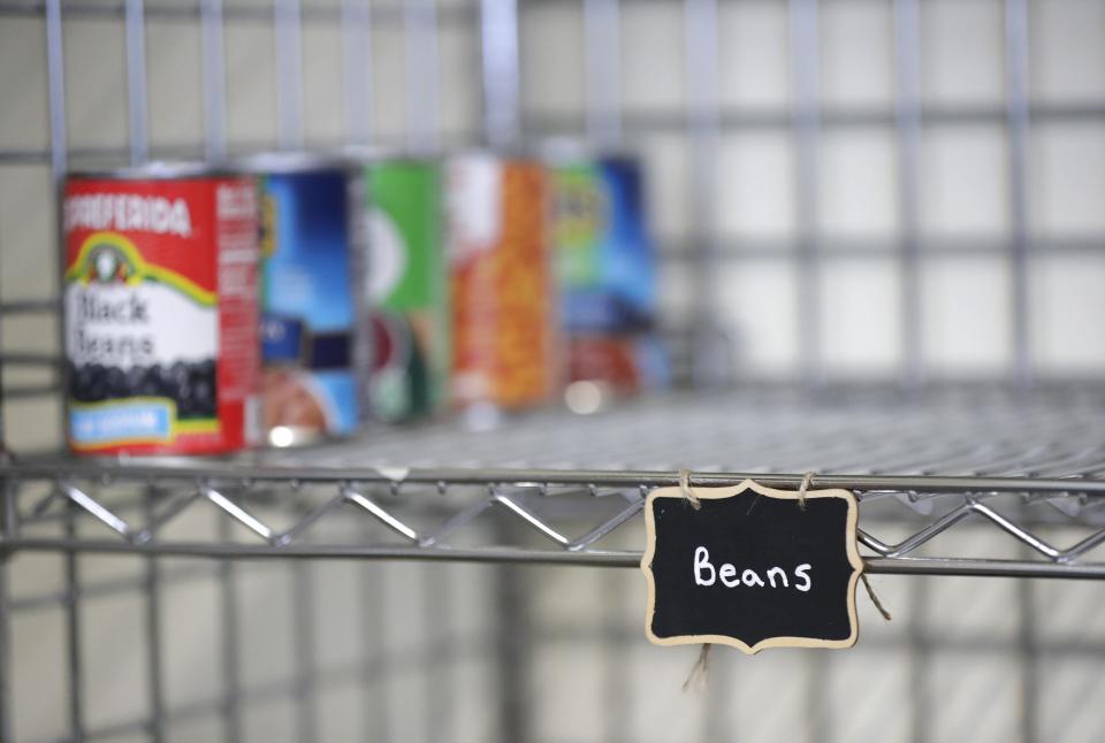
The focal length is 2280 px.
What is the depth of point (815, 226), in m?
1.226
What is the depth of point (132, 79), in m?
1.038
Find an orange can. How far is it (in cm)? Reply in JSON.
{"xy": [501, 282], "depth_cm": 100.5}
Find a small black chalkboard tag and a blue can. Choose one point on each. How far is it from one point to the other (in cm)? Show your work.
Small black chalkboard tag: pixel (752, 567), depth ~ 77.0 cm
Blue can: pixel (310, 298), depth ~ 91.2 cm
Offset in the image plane ~ 19.0 cm
Depth offset = 91.2 - 77.0 = 14.2 cm
Straight-line distance = sqrt(offset in the image plane**2 + depth offset**2) = sqrt(19.0**2 + 14.2**2) = 23.7 cm
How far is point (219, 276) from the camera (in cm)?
86.9
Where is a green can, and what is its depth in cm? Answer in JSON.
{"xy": [405, 290], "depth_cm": 96.8}
